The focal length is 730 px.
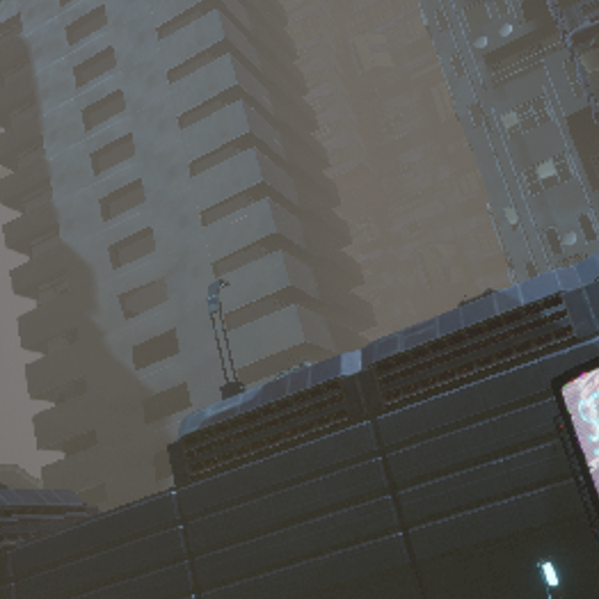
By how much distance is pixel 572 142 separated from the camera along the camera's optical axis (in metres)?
31.7

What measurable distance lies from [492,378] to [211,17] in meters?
32.8

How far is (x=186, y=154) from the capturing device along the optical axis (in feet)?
137

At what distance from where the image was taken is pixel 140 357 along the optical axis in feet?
131

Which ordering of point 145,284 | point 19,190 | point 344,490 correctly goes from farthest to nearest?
point 19,190 → point 145,284 → point 344,490

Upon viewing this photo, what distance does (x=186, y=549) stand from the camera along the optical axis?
19492mm

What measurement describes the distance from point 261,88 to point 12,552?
30359 millimetres

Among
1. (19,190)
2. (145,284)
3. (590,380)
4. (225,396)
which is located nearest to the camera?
(590,380)

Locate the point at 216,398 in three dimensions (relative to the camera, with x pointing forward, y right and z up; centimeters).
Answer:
(3719, -397, -516)

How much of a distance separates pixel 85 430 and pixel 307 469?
25085 millimetres

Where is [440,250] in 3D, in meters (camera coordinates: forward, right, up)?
(67.02, 13.26, 4.28)

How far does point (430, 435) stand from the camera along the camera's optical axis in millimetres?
17248

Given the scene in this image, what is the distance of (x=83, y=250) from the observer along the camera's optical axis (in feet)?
143

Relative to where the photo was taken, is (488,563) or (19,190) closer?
(488,563)

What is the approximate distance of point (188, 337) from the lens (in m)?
38.9

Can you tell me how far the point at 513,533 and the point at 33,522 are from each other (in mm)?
15966

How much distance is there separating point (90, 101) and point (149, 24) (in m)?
5.64

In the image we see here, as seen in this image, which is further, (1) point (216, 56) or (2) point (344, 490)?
(1) point (216, 56)

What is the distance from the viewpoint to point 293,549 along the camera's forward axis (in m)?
18.0

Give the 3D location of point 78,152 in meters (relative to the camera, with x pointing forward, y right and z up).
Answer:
(45.37, -12.38, 8.22)

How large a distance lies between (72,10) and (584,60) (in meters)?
31.8

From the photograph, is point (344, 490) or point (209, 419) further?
point (209, 419)

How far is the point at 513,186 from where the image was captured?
35.7m
